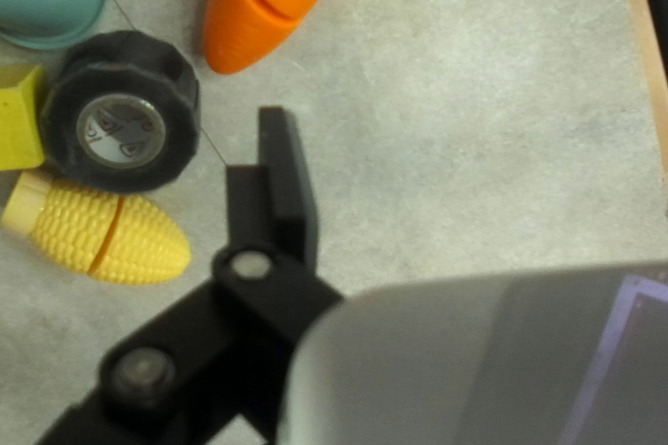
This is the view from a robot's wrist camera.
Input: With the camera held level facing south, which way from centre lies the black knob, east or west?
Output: East.
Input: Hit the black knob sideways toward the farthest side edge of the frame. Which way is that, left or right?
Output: Right.
